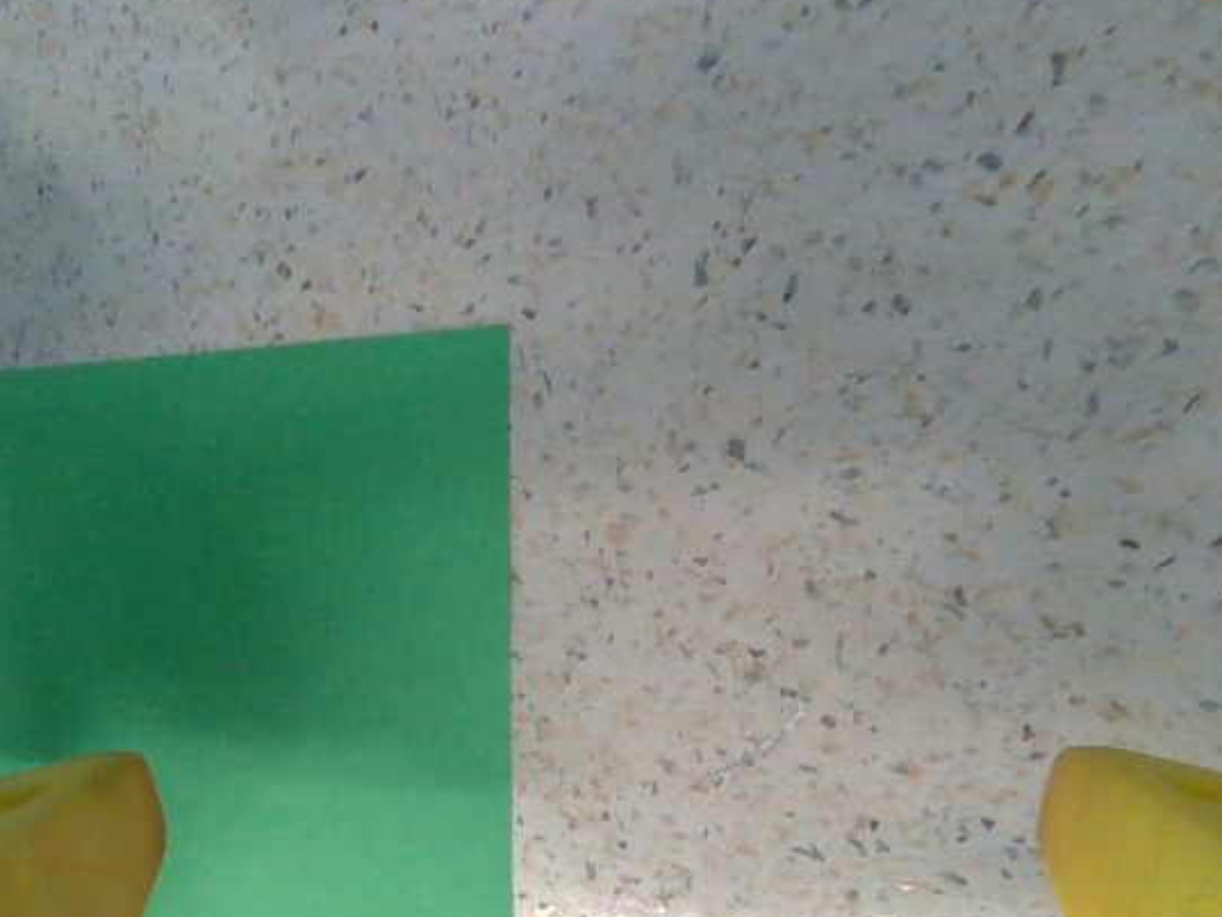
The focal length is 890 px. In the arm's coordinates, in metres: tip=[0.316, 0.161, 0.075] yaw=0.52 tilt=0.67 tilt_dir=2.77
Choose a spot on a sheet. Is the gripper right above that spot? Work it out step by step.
Sheet: pixel (226, 640)
Spot straight below the gripper: (765, 683)
Error right in the picture ≈ -0.127 m
Error up in the picture ≈ -0.001 m
Picture right, in the arm's axes = (cos(yaw), sin(yaw)) = (cos(0.52), sin(0.52)) = (0.868, 0.497)
Picture up, in the arm's axes = (-sin(yaw), cos(yaw)) = (-0.497, 0.868)
Move = error right × picture right + error up × picture up = -0.127 × (0.868, 0.497) + (-0.001) × (-0.497, 0.868) = (-0.110, -0.064) m
Goal = tip + move = (0.316, 0.161) + (-0.110, -0.064) = (0.206, 0.097) m
Length of the move = √((-0.110)² + (-0.064)²) = 0.127 m
Lined up (within 0.02 m)? 0.127 ≥ 0.02, so no
